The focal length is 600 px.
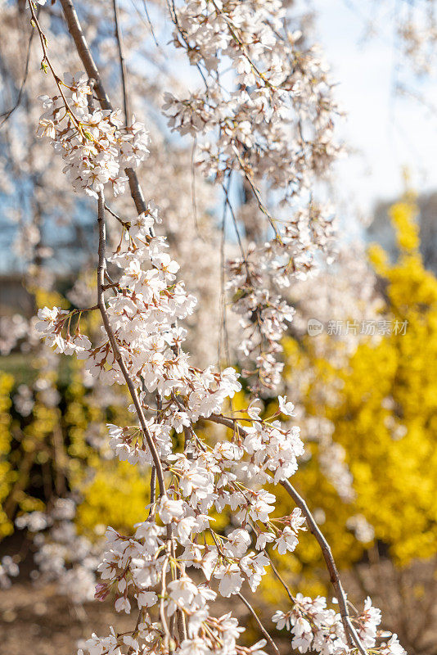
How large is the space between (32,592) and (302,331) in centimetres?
284

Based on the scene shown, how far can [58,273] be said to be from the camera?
9094 millimetres

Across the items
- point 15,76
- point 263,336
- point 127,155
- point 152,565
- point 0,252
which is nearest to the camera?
point 152,565

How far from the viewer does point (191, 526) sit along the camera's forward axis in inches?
28.6

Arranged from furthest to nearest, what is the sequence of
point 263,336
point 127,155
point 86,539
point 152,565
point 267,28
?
point 86,539 → point 263,336 → point 267,28 → point 127,155 → point 152,565

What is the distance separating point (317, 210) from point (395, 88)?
114 cm

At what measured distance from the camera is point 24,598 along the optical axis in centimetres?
439

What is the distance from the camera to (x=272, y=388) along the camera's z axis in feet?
3.94

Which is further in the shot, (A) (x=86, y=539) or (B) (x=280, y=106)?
(A) (x=86, y=539)

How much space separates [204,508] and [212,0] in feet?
2.60

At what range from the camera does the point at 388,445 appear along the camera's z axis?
3326 mm

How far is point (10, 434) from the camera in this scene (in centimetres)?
500

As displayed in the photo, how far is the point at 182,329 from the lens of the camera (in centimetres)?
83

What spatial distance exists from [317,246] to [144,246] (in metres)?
0.55

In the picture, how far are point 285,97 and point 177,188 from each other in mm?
2997

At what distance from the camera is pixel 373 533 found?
3375mm

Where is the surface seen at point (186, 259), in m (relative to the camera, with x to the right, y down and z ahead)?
(-0.22, -0.47, 4.13)

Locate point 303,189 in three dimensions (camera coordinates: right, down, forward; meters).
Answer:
(0.19, -0.31, 1.33)

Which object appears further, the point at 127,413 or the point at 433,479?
the point at 127,413

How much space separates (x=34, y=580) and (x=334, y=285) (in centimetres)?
325

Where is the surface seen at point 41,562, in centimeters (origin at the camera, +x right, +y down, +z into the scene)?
(-126, 167, 423)

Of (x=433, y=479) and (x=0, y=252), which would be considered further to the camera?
(x=0, y=252)

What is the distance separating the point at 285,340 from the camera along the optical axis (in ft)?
12.2
